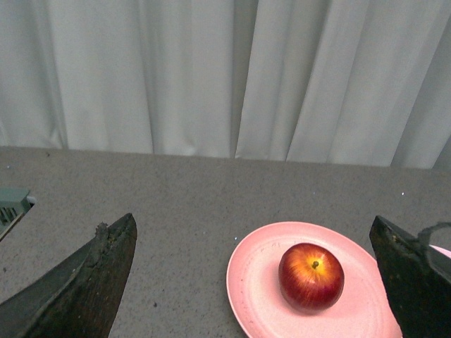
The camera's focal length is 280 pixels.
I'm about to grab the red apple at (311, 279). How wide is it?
around 7.8 cm
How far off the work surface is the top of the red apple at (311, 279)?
around 8.0 cm
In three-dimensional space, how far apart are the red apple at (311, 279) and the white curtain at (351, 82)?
around 45.0 cm
